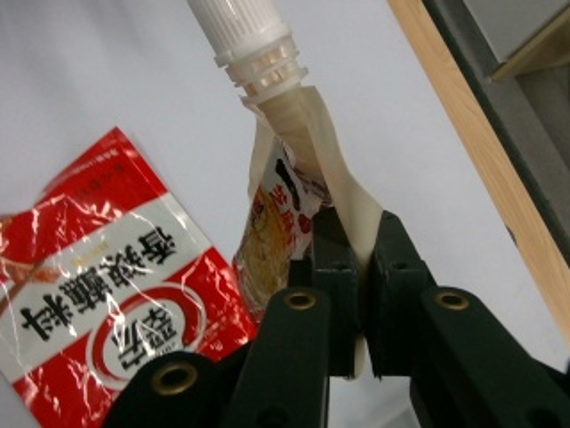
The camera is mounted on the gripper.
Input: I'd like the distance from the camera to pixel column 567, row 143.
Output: 144.1cm
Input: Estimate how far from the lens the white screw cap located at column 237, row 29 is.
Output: 8.2cm
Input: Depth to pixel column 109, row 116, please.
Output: 34.6cm
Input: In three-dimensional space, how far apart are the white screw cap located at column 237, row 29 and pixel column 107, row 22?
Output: 36.2cm
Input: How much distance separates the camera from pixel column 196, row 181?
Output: 34.7cm
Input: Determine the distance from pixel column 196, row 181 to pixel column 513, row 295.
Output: 34.9cm
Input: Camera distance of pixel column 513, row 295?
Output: 39.9cm
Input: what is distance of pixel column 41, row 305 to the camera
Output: 27.6cm
